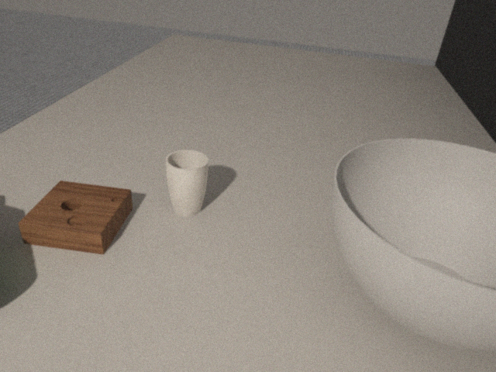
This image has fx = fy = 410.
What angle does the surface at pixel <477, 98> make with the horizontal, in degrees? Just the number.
90

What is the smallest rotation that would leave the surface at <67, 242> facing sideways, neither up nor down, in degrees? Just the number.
0

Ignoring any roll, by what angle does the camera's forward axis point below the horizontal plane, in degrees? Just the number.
32

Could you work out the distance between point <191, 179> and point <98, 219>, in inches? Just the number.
4

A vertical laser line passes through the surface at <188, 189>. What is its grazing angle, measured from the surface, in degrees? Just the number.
5

